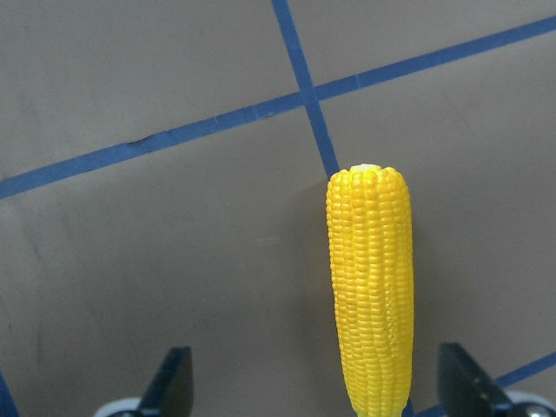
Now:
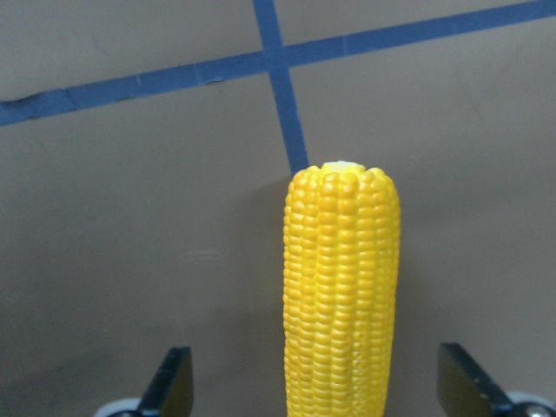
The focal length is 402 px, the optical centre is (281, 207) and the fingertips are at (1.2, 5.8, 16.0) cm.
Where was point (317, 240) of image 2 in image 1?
[352, 219]
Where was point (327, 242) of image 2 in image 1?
[359, 220]
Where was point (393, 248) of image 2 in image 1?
[406, 222]
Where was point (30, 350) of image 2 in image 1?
[153, 317]
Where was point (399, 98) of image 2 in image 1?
[402, 115]
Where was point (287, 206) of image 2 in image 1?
[328, 199]
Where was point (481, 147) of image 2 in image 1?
[469, 146]
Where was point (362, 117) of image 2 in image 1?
[376, 132]
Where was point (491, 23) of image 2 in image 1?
[466, 53]
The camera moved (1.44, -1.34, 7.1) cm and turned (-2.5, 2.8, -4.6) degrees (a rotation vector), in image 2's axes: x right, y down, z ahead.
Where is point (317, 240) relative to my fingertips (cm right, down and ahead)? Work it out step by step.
Match in image 1: (352, 219)
Lens distortion: small
Corrected for the turn = (352, 219) rotated by (2.5, -2.8, 4.6) degrees = (331, 206)
Parallax in y = 206 - 240 = -34 px
Pixels from centre = 206 - 207 = -1 px
Depth = (focal length × move down - pixels from centre × move ahead) / parallax = (402 × (-1.34) - (-1) × 7.1) / (-34) = (-538.68 - (-7.1)) / (-34) = -531.58 / (-34) = 15.6 cm
Right of the camera = (x - centre x) × depth / focal length = (317 - 281) × 15.6 / 402 = 1.4 cm
Down from the camera = (y - centre y) × depth / focal length = (240 - 207) × 15.6 / 402 = 1.3 cm
Offset = (right, down, depth) - fingertips = (1.4, 1.3, 15.6) - (1.2, 5.8, 16.0) = (0.2, -4.5, -0.4) cm
Between the fingers? no
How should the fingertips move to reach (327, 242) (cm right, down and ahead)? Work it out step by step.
Match in image 1: (359, 220)
Lens distortion: small
Corrected for the turn = (359, 220) rotated by (2.5, -2.8, 4.6) degrees = (338, 208)
Parallax in y = 208 - 242 = -34 px
Pixels from centre = 208 - 207 = 1 px
Depth = (focal length × move down - pixels from centre × move ahead) / parallax = (402 × (-1.34) - 1 × 7.1) / (-34) = (-538.68 - 7.1) / (-34) = -545.78 / (-34) = 16.1 cm
Right of the camera = (x - centre x) × depth / focal length = (327 - 281) × 16.1 / 402 = 1.8 cm
Down from the camera = (y - centre y) × depth / focal length = (242 - 207) × 16.1 / 402 = 1.4 cm
Offset = (right, down, depth) - fingertips = (1.8, 1.4, 16.1) - (1.2, 5.8, 16.0) = (0.6, -4.4, 0.1) cm
Between the fingers? no
